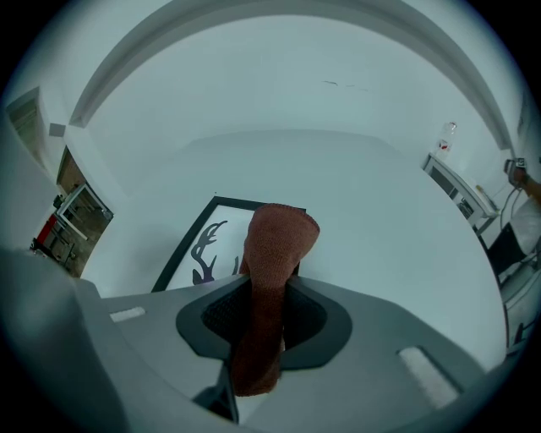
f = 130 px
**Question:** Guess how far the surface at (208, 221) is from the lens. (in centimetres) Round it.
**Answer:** about 18 centimetres

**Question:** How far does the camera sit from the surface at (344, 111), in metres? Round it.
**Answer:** about 0.48 metres

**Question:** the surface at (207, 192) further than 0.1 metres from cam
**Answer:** yes

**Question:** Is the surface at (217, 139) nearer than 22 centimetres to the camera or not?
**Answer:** no

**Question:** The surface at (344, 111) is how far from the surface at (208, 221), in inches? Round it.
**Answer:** about 30 inches

